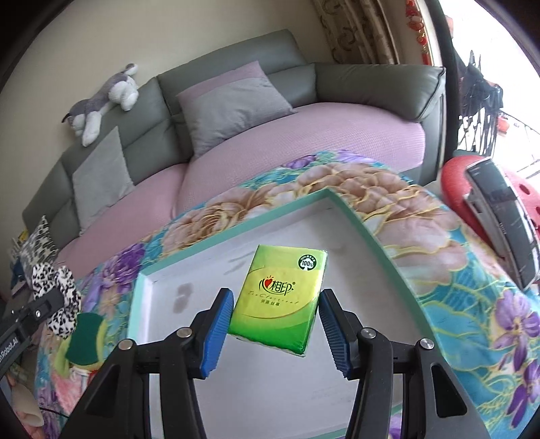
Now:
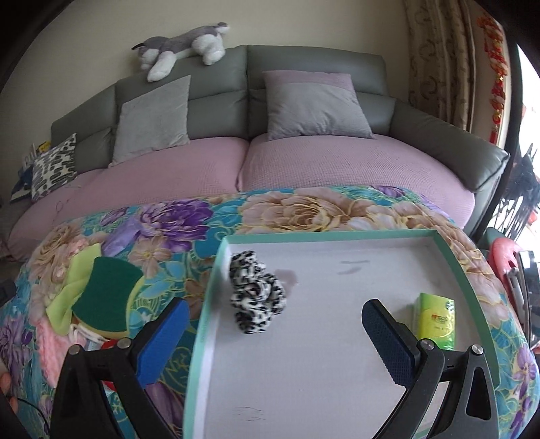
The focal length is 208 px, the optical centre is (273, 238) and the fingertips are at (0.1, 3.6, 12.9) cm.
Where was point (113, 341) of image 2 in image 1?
[94, 371]
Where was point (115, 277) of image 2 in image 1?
[86, 327]
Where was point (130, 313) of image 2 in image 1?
[102, 349]
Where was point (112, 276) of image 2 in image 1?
[84, 326]
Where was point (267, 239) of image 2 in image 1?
[169, 262]
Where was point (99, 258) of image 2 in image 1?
[78, 316]
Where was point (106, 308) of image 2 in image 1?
[85, 350]
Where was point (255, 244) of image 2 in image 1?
[162, 269]
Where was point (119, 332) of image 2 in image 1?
[95, 364]
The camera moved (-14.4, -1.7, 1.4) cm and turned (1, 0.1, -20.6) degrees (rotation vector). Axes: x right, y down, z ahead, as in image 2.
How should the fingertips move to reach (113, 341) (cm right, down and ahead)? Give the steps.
Match in image 1: (94, 371)
Lens distortion: too large to triangulate
Depth by eye ≈ 14.7 cm
Right of the camera ≈ -16.6 cm
Down from the camera ≈ 10.6 cm
Offset = (right, down, depth) - fingertips = (-16.6, 10.6, 14.7) - (0.1, 3.6, 12.9) = (-16.7, 7.0, 1.8) cm
Would closing now pinch that exact spot? no
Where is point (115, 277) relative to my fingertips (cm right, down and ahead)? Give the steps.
Match in image 1: (86, 327)
Lens distortion: too large to triangulate
Depth by eye ≈ 19.0 cm
Right of the camera ≈ -18.6 cm
Down from the camera ≈ 4.6 cm
Offset = (right, down, depth) - fingertips = (-18.6, 4.6, 19.0) - (0.1, 3.6, 12.9) = (-18.7, 1.0, 6.1) cm
Would closing now pinch that exact spot? no
